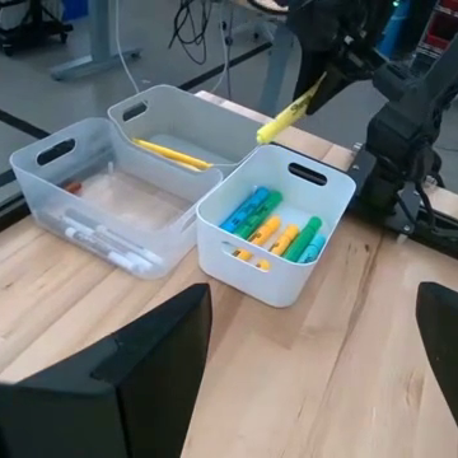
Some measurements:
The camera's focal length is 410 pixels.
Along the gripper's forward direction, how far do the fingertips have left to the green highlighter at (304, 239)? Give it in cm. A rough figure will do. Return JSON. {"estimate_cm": 39}
